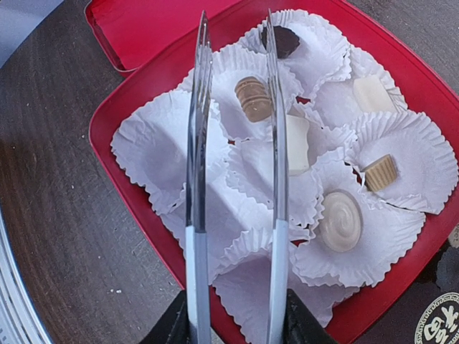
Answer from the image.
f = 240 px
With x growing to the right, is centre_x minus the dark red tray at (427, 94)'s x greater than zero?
no

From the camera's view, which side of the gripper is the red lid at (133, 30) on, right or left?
left

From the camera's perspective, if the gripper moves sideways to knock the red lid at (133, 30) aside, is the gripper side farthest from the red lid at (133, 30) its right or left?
right

